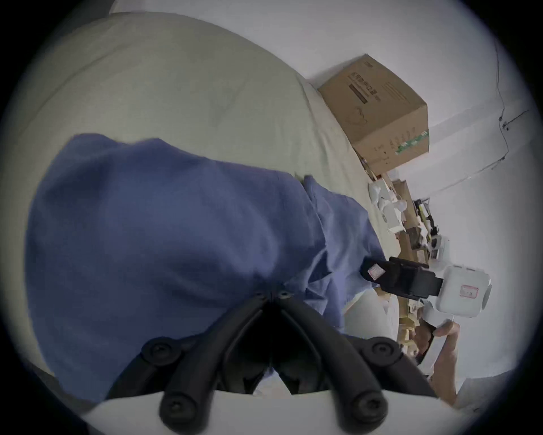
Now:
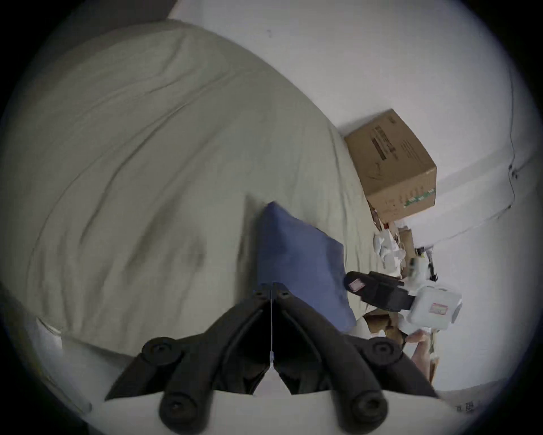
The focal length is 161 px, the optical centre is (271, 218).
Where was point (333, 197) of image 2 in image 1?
[305, 131]
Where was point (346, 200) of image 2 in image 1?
[325, 139]
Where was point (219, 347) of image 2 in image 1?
on the gripper
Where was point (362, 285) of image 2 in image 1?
moved
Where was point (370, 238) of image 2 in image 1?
[364, 187]
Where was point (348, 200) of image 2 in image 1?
[328, 140]
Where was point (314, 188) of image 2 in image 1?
[269, 114]
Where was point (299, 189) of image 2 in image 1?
[239, 110]
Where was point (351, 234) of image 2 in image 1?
[338, 178]
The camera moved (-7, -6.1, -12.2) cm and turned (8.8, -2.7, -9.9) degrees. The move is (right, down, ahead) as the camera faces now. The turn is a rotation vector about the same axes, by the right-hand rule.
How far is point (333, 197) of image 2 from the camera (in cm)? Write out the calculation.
In image 1: (305, 131)
Lens distortion: too large to triangulate
Estimated depth ≈ 45.3 cm
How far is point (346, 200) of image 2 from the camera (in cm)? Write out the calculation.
In image 1: (325, 139)
Lens distortion: too large to triangulate
Estimated depth ≈ 53.6 cm
